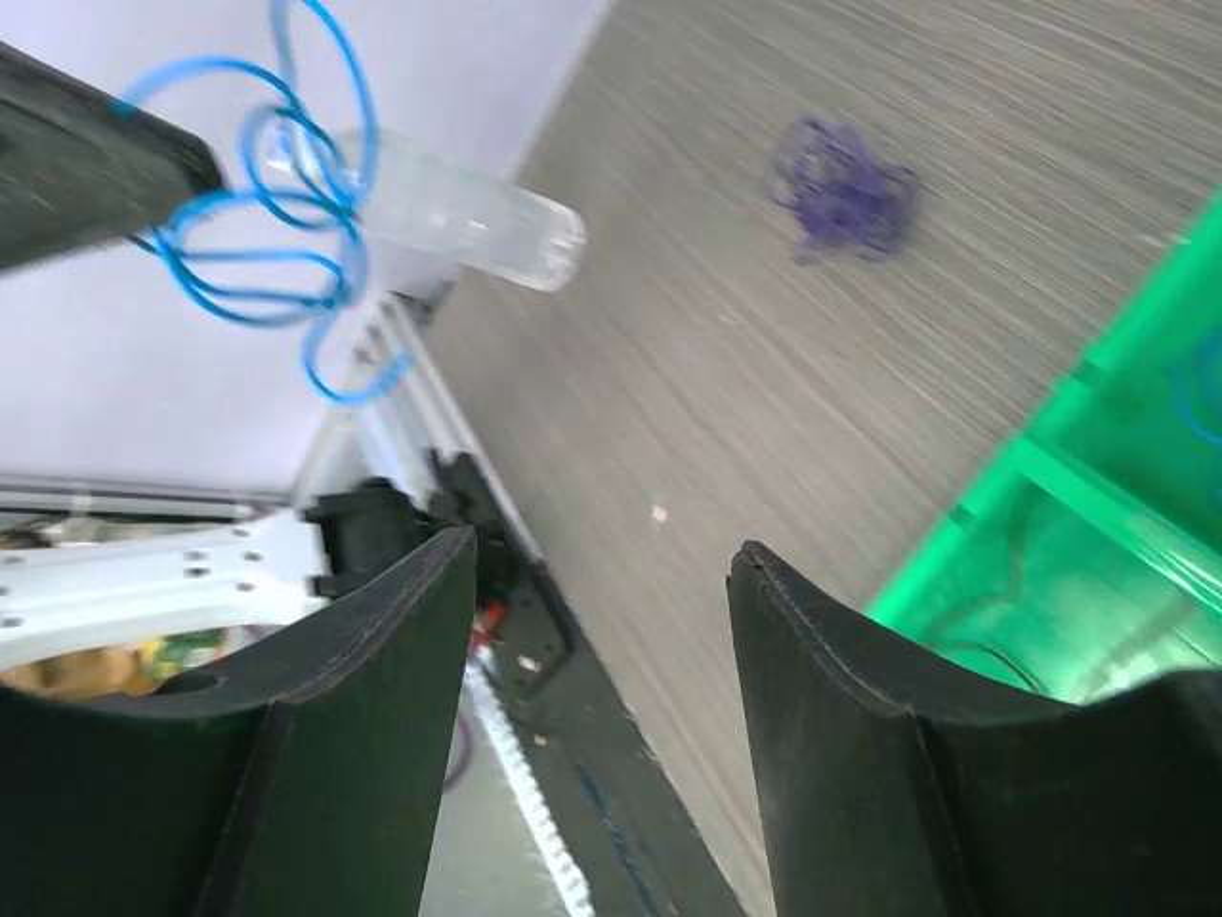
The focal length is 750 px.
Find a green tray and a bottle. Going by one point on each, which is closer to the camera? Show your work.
Green tray: at (1066, 581), depth ≈ 30.9 cm
Bottle: at (440, 205), depth ≈ 47.3 cm
Compare the depths: 30.9 < 47.3
Closer to the camera: green tray
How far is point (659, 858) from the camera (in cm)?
44.4
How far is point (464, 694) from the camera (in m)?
0.587
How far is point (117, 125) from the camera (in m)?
0.152
